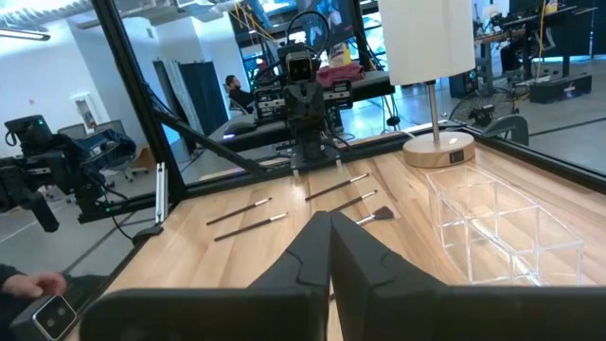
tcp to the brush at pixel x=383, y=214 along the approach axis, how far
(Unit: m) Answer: About 0.330 m along the axis.
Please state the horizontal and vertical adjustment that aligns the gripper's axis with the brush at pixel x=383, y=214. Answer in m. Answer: You'd move 0.119 m right and 0.175 m down.
